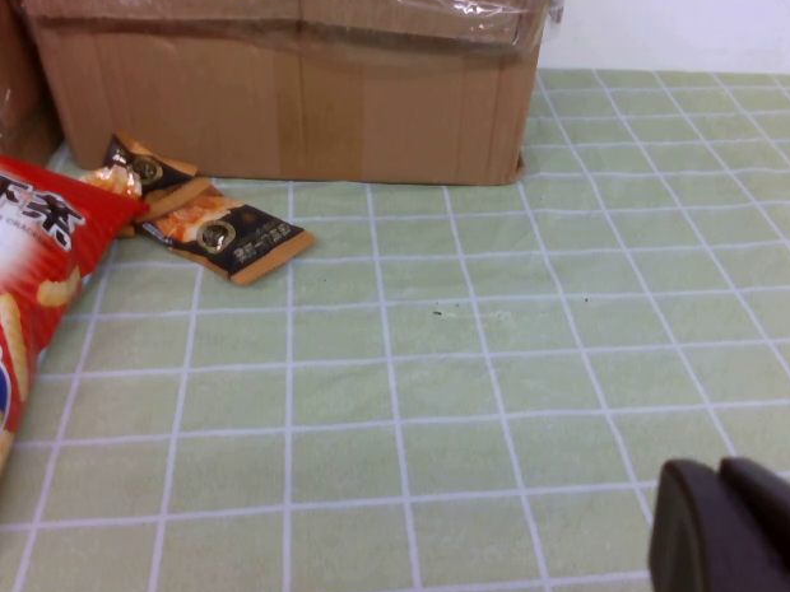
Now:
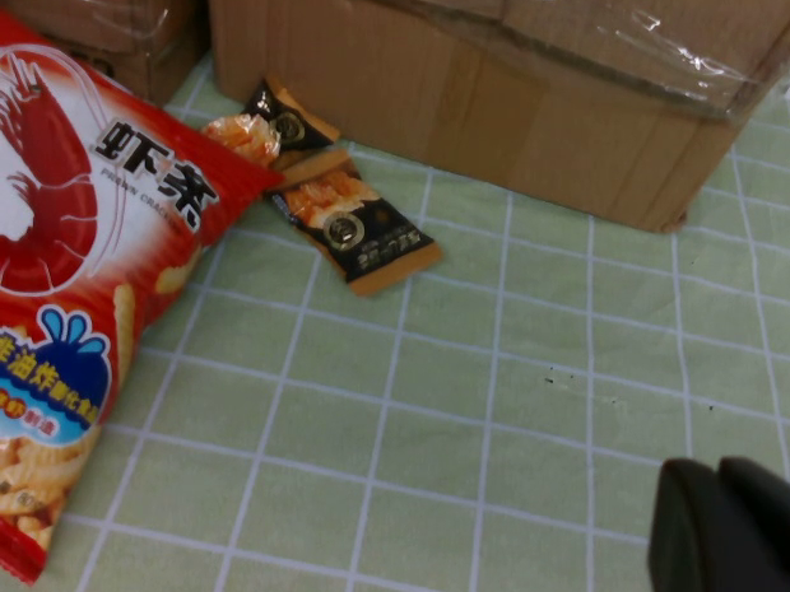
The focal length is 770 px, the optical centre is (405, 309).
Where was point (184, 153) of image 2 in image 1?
[43, 186]
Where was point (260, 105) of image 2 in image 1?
[116, 158]
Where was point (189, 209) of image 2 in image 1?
[56, 229]
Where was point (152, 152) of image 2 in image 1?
[11, 187]
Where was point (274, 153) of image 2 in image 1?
[137, 192]
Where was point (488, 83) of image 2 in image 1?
[312, 82]
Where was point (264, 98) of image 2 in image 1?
[118, 152]
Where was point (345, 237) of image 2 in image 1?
[219, 239]
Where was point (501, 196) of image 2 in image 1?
[359, 189]
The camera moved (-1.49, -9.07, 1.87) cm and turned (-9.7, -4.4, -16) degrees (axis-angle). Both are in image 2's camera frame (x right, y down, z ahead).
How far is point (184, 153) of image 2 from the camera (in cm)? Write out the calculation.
Match in image 1: (43, 186)
Lens distortion: small
Without the rotation = (43, 186) rotated by (9.7, 4.4, 16) degrees = (162, -36)
Disparity in y = -36 − 153 = -189 px
Pixels from centre = -36 − 309 = -345 px
Depth = (focal length × move down − pixels from centre × move ahead) / disparity = (770 × (-9.07) − (-345) × 1.87) / (-189) = (-6983.9 − (-645.15)) / (-189) = -6338.75 / (-189) = 33.5 cm
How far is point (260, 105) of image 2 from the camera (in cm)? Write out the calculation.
Match in image 1: (116, 158)
Lens distortion: small
Without the rotation = (116, 158) rotated by (9.7, 4.4, 16) degrees = (239, -46)
Disparity in y = -46 − 105 = -151 px
Pixels from centre = -46 − 309 = -355 px
Depth = (focal length × move down − pixels from centre × move ahead) / disparity = (770 × (-9.07) − (-355) × 1.87) / (-151) = (-6983.9 − (-663.85)) / (-151) = -6320.05 / (-151) = 41.9 cm
